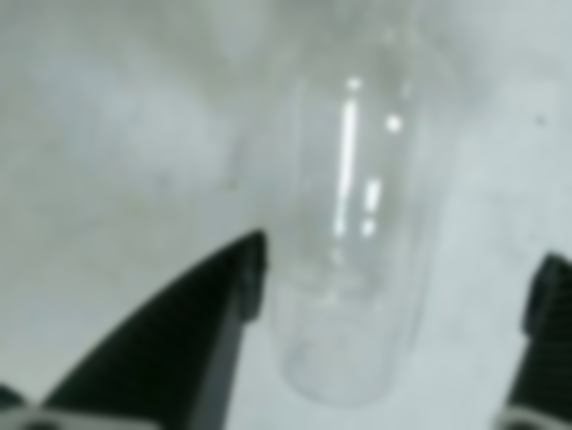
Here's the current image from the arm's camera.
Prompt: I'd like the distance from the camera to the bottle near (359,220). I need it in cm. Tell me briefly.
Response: About 16.5 cm from the camera.

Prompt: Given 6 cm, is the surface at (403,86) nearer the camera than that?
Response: No

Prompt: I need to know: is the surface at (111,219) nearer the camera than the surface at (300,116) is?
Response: No

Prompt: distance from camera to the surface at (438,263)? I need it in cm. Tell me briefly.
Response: 16.9 cm from the camera.

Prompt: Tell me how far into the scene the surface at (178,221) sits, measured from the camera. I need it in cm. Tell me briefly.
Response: About 17.3 cm.

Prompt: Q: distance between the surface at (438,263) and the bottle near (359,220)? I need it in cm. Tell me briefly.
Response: About 2.9 cm, straight-line.

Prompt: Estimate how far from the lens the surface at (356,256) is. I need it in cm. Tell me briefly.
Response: Estimated at 17.2 cm.

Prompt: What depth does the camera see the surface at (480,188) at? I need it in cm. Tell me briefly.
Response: Maybe 15.4 cm.

